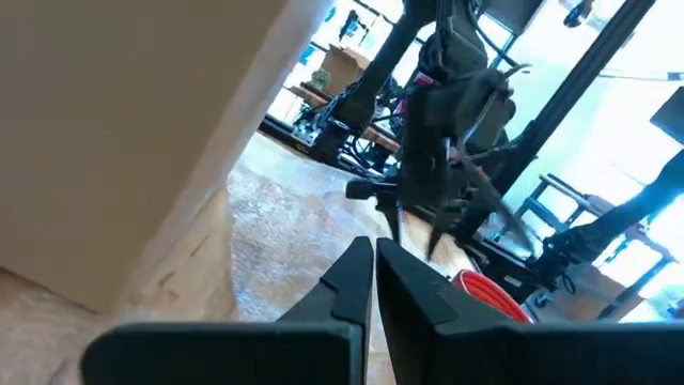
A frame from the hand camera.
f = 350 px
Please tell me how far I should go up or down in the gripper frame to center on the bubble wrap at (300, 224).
For the arm to point straight at the bubble wrap at (300, 224), its up/down shift in the tool frame is 135 mm down.

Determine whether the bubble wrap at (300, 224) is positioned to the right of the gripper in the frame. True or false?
false

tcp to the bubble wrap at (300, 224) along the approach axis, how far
The bubble wrap at (300, 224) lies ahead of the gripper tips, along the gripper axis, by 318 mm.

